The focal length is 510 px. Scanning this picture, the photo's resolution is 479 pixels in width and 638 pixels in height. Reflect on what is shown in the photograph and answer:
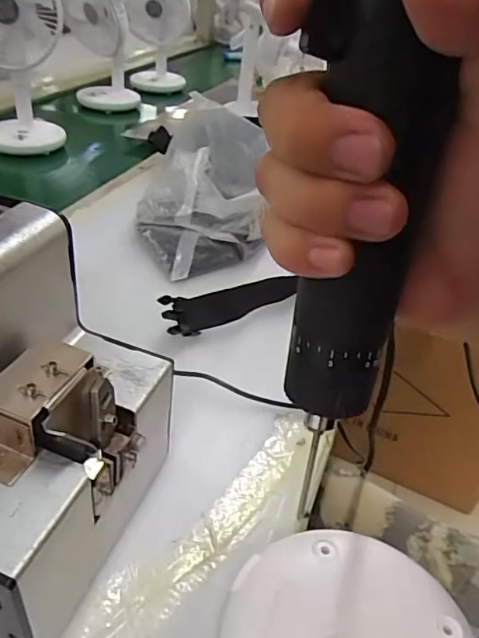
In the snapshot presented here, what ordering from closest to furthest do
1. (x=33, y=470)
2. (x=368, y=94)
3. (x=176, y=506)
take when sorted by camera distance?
(x=368, y=94) → (x=33, y=470) → (x=176, y=506)

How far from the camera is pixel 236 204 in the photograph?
1.472ft

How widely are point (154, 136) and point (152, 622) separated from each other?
567mm

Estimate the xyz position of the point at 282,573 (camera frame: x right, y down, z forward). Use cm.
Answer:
(1.9, 11.7, 23.5)

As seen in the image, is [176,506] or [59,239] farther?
[176,506]

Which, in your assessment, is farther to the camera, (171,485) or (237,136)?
(237,136)

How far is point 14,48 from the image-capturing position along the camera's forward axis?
0.66 metres

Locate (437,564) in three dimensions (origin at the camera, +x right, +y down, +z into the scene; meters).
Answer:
(0.166, 0.208, 0.438)

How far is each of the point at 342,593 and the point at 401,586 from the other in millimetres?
28

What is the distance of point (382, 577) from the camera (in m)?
0.24

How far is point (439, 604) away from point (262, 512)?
9.3 centimetres

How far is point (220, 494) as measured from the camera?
289 millimetres

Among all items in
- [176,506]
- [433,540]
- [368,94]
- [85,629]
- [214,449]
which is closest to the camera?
[368,94]

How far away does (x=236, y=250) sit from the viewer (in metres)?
0.48

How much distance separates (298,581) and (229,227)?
0.31 meters

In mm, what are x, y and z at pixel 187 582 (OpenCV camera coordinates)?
(-25, 127, 242)

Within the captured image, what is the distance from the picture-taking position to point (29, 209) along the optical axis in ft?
0.74

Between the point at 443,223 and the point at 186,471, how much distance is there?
0.659 feet

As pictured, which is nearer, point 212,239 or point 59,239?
point 59,239

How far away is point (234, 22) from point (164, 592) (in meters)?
1.78

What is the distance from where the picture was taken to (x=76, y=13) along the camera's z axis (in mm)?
863

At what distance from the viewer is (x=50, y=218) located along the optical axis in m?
0.23

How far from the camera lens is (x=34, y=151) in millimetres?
712
